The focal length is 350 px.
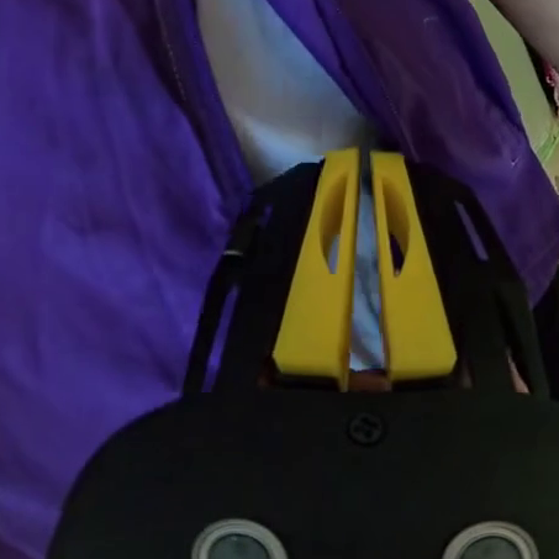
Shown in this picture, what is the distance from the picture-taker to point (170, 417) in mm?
63

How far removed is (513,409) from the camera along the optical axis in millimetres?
51

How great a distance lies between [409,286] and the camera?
76 millimetres

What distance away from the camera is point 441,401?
55mm

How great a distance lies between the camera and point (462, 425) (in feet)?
0.171

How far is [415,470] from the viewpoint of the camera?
0.050 metres

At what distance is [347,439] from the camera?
5.6 centimetres

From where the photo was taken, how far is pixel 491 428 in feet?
0.164
